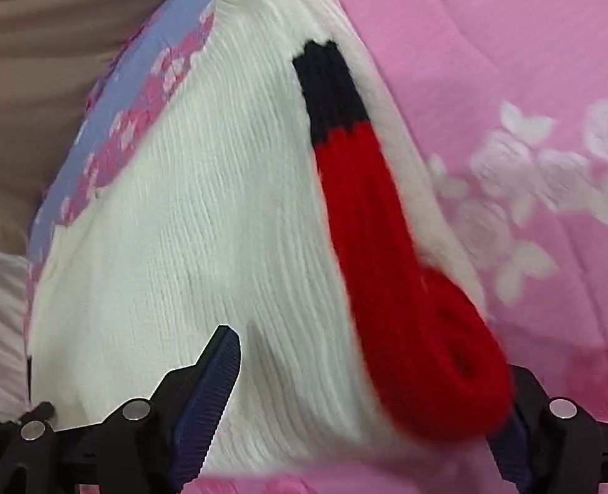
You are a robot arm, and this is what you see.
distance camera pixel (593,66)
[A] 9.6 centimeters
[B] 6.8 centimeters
[A] 9.6 centimeters

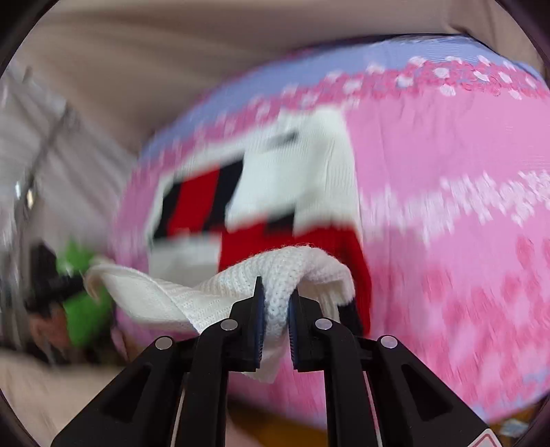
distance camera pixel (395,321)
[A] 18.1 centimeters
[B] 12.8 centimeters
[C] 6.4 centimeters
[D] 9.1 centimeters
[A] 18.1 centimeters

